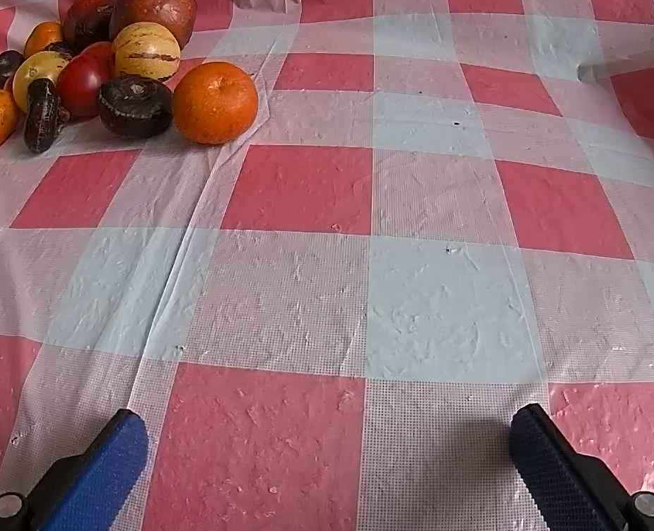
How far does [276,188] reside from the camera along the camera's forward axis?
0.178 m

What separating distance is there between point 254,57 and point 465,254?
20.1 cm

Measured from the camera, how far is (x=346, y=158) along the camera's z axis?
19.0cm

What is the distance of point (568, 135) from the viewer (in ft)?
0.682

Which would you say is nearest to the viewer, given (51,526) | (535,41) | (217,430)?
(51,526)

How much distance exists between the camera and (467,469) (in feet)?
0.346

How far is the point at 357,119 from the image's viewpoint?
21.1cm

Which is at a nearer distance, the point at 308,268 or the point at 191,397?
the point at 191,397

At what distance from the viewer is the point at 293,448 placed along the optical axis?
0.365 ft

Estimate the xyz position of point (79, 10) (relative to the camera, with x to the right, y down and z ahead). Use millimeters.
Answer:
(-192, -203, 259)

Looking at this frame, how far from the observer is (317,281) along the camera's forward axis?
0.481ft

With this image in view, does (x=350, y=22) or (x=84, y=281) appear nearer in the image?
(x=84, y=281)

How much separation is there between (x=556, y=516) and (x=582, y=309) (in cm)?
8.4

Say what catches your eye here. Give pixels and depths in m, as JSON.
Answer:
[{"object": "large orange", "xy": [215, 102], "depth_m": 0.178}]

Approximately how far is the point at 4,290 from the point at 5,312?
13mm

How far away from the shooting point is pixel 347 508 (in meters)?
0.100

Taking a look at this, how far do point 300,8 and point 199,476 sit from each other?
32.9cm

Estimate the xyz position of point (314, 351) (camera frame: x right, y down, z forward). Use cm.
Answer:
(-0.4, 2.6, 13.0)
